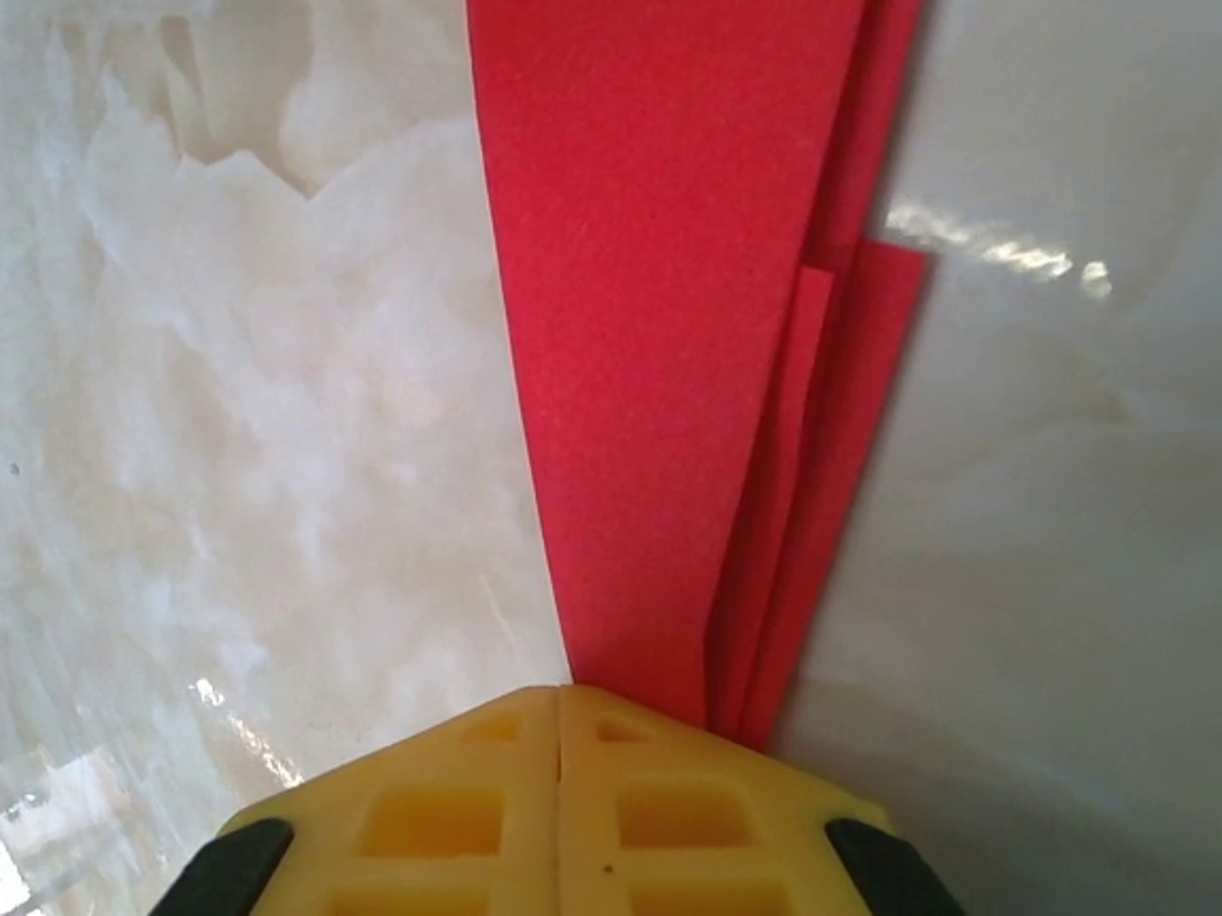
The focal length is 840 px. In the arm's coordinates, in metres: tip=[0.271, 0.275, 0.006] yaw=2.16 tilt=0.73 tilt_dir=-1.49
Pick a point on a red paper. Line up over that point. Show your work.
Red paper: pixel (662, 39)
Spot straight below the gripper: (568, 730)
Error right in the picture: about 0.014 m
Error up in the picture: about 0.070 m
Picture right, in the arm's axes = (cos(yaw), sin(yaw)) = (cos(2.16), sin(2.16)) = (-0.556, 0.831)
Picture up, in the arm's axes = (-sin(yaw), cos(yaw)) = (-0.831, -0.556)
Move = error right * picture right + error up * picture up = 0.014 * (-0.556, 0.831) + 0.070 * (-0.831, -0.556) = (-0.066, -0.027) m
Goal = tip + move = (0.271, 0.275) + (-0.066, -0.027) = (0.205, 0.248) m
Length of the move = sqrt((-0.066)^2 + (-0.027)^2) = 0.071 m
Lined up already (within 0.02 m)? 0.071 >= 0.02, so no
